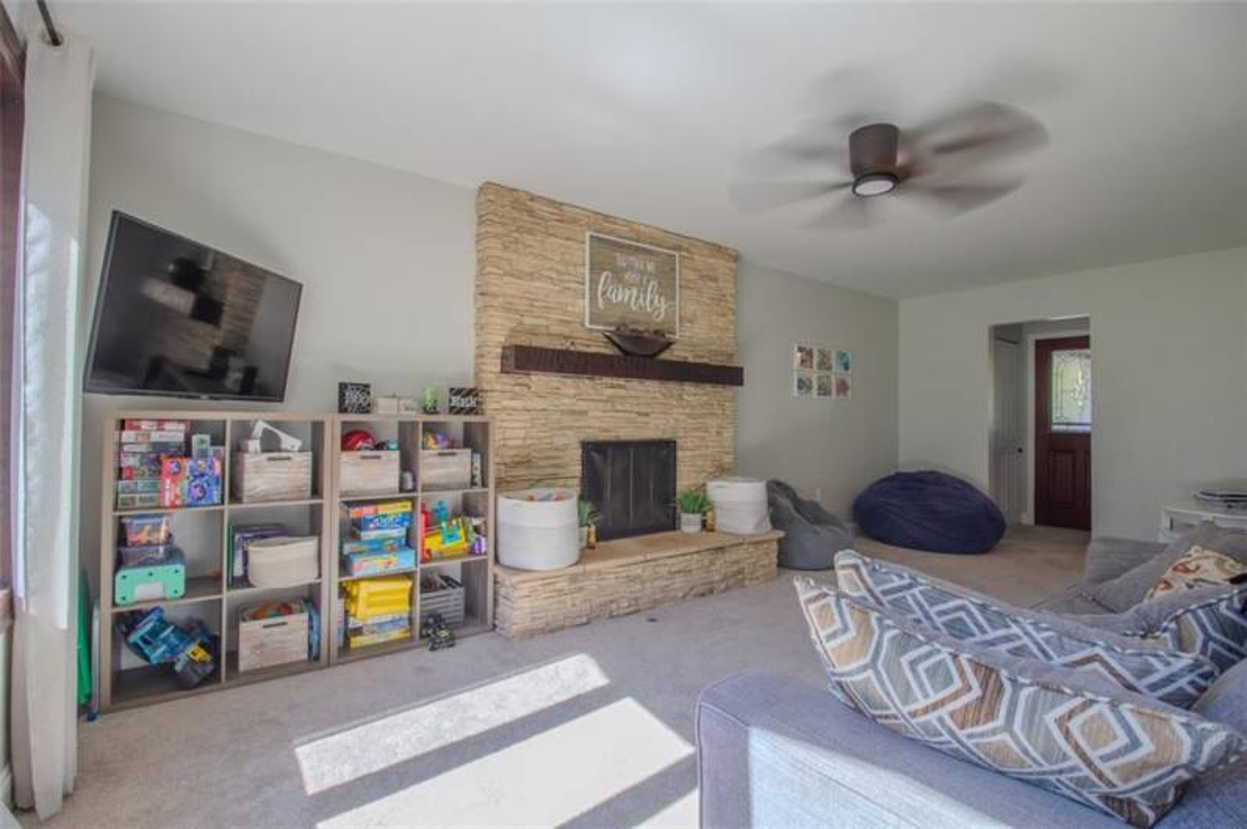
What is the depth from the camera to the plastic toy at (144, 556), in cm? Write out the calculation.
Edges: (117, 557), (177, 553)
Actual span parallel to the image plane ≈ 24.0 cm
Span in pixels = √((177 - 117)² + (557 - 553)²) = 60 px
Focal length ≈ 570 px
Depth = focal length × actual span / span in pixels = 570 × 24.0 / 60 = 228.0 cm
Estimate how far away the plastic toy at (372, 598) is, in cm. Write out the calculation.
Edges: (344, 602), (412, 595)
Actual span parallel to the image plane ≈ 32.9 cm
Span in pixels = √((412 - 344)² + (602 - 595)²) = 68 px
Depth = focal length × actual span / span in pixels = 570 × 32.9 / 68 = 275.8 cm
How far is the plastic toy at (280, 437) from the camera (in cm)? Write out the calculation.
Edges: (252, 425), (301, 451)
Actual span parallel to the image plane ≈ 24.8 cm
Span in pixels = √((301 - 252)² + (451 - 425)²) = 55 px
Depth = focal length × actual span / span in pixels = 570 × 24.8 / 55 = 257.0 cm
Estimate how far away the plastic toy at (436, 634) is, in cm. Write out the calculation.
Edges: (436, 612), (436, 651)
Actual span parallel to the image plane ≈ 19.3 cm
Span in pixels = 651 - 612 = 39 px
Depth = focal length × actual span / span in pixels = 570 × 19.3 / 39 = 282.1 cm
